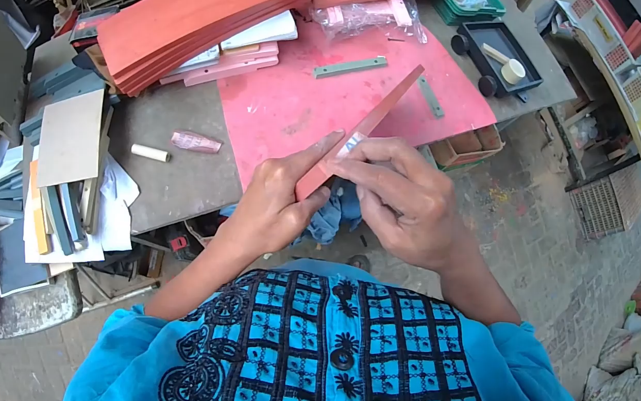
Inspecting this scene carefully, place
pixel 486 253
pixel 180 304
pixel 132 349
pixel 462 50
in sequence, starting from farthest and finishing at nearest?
pixel 486 253, pixel 462 50, pixel 180 304, pixel 132 349

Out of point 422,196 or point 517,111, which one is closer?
point 422,196

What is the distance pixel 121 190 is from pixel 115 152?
0.285 ft

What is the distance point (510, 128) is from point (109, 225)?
6.323 feet

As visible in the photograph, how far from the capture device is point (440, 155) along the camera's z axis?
907 millimetres

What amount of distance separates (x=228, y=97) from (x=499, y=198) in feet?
4.836

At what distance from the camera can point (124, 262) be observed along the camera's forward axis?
40.32 inches

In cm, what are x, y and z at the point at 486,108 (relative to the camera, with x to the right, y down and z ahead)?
(42.0, -22.4, 69.7)

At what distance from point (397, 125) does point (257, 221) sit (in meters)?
0.461

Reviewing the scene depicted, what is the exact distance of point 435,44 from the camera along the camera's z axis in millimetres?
705

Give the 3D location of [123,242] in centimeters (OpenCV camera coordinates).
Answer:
(-36.4, 8.4, 50.3)

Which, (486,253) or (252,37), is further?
(486,253)

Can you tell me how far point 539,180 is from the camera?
5.091 feet

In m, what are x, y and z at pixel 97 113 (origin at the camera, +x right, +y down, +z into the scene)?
(-0.412, -0.152, 0.461)

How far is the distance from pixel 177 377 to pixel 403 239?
19.5 centimetres

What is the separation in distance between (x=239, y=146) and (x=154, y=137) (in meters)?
0.177

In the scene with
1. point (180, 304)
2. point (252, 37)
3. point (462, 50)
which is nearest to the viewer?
point (180, 304)

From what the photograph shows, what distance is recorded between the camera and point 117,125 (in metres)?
0.545

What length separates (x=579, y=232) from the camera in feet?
5.127

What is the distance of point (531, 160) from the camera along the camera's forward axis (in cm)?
160.0

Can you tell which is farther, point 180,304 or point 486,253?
point 486,253

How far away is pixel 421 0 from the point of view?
771mm

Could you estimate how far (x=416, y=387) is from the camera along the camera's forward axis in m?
0.195
